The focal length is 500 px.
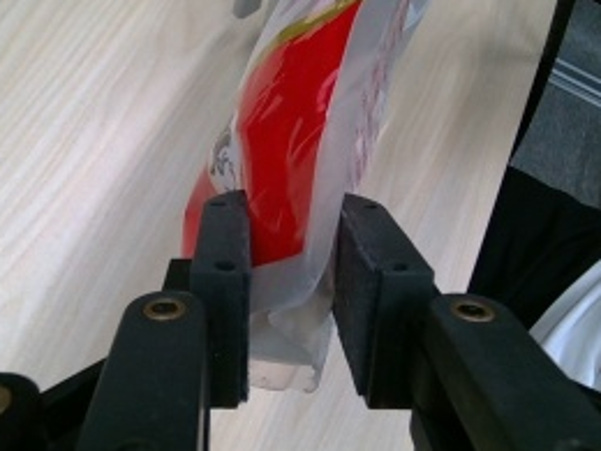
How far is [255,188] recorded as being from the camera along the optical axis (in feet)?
0.376

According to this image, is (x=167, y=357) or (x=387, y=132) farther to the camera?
(x=387, y=132)

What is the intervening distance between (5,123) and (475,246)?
317 mm

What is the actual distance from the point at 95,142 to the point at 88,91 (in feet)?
0.130

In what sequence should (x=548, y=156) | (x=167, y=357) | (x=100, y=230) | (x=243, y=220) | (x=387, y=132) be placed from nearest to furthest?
(x=167, y=357) → (x=243, y=220) → (x=100, y=230) → (x=387, y=132) → (x=548, y=156)

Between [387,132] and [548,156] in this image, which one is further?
[548,156]

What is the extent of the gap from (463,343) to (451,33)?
1.310ft

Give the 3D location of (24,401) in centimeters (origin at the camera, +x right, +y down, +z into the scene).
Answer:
(-3.4, 2.1, 5.8)

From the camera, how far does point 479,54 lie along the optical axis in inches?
16.36

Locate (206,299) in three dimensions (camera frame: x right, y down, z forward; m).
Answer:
(-0.016, 0.013, 0.084)

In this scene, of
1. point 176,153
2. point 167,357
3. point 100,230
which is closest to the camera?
point 167,357

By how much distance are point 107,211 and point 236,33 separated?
168mm

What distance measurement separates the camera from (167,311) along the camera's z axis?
0.077 meters

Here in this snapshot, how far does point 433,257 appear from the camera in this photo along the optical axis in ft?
1.105

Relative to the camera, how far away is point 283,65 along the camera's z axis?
0.372 feet

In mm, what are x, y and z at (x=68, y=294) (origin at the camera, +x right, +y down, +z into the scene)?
(-133, 40, 275)

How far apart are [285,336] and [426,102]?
31.3 cm

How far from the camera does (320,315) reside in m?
0.113

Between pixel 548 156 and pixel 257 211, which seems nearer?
pixel 257 211

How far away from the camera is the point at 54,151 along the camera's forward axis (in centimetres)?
30.5

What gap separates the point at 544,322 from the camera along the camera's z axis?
0.411 meters

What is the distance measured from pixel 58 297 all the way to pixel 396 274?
246 millimetres

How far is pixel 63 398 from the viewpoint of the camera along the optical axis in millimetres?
66
